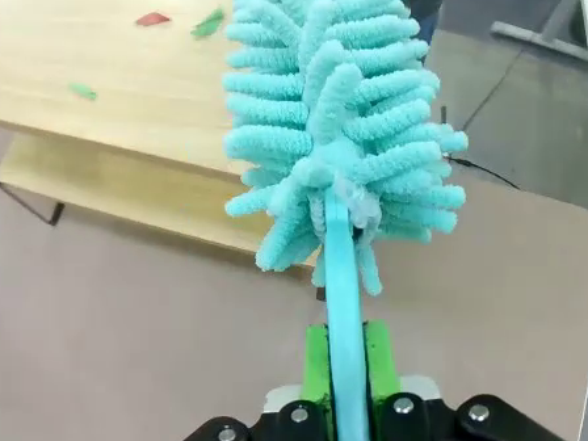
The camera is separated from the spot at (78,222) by 0.60 metres.
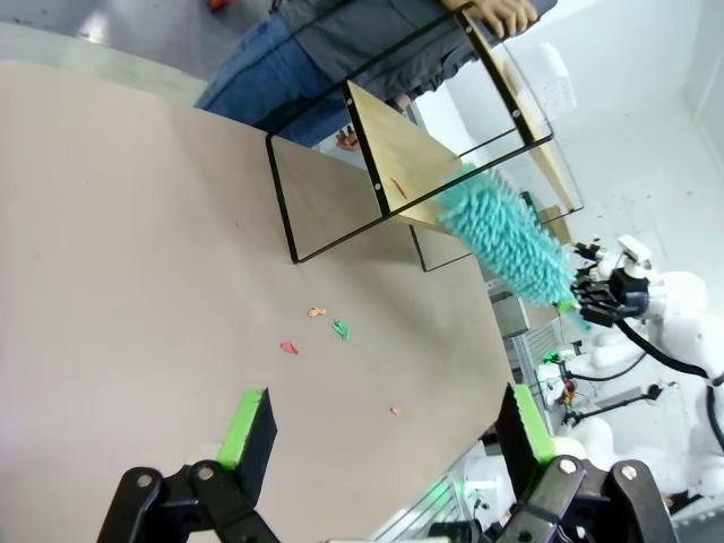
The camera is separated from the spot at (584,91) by 2.75 metres.
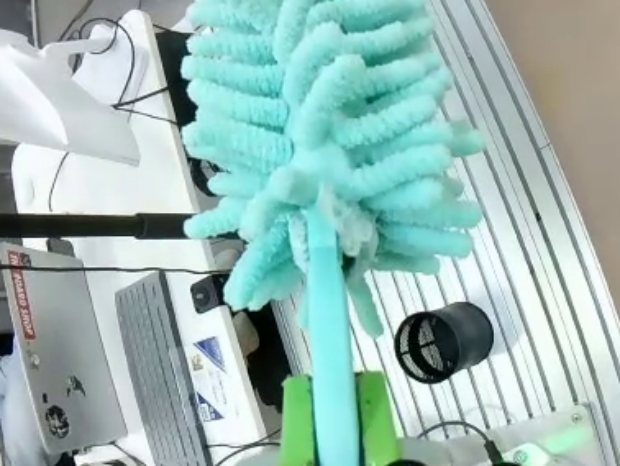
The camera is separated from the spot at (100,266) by 1.14 metres.
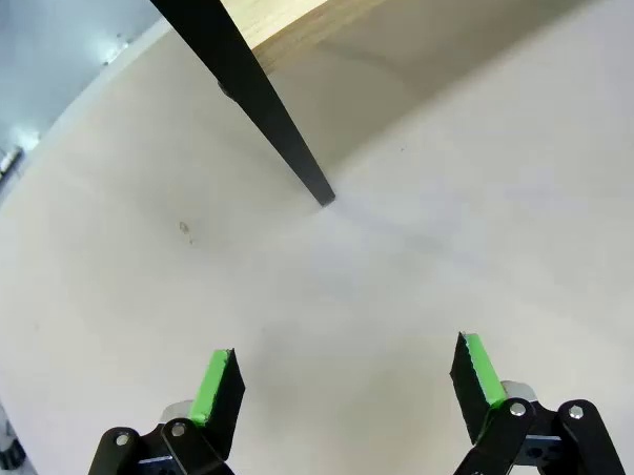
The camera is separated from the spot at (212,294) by 0.26 metres.
